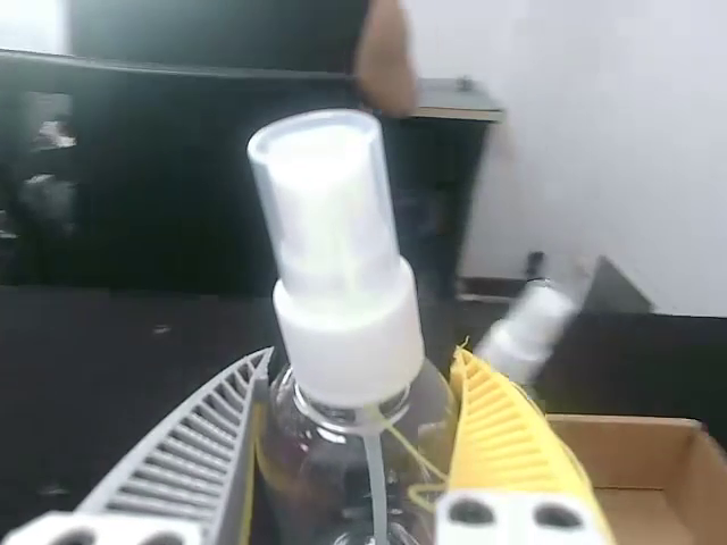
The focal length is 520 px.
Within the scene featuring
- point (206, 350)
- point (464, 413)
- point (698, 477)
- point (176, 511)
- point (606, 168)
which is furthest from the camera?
point (606, 168)

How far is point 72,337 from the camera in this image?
1.370ft

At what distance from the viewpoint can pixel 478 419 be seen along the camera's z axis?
0.338ft

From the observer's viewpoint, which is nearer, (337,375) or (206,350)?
(337,375)

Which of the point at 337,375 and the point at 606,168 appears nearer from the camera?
the point at 337,375

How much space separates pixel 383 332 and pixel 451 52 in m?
1.738

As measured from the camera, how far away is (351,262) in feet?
0.268

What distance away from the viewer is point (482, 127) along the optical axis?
1416 millimetres

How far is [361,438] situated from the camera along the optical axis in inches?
3.83

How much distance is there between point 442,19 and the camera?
1622 millimetres

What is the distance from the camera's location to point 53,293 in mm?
478

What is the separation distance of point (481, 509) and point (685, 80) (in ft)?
4.201

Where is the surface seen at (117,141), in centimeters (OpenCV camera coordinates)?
(-25.9, -13.8, 57.7)

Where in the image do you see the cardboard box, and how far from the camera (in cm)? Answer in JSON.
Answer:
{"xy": [636, 450], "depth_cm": 31.7}

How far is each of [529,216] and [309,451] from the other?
1.604 metres

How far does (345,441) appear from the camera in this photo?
0.321 ft

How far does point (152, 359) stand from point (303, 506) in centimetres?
32.7

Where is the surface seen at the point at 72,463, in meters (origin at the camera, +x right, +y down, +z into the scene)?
(-0.166, 0.118, 0.309)
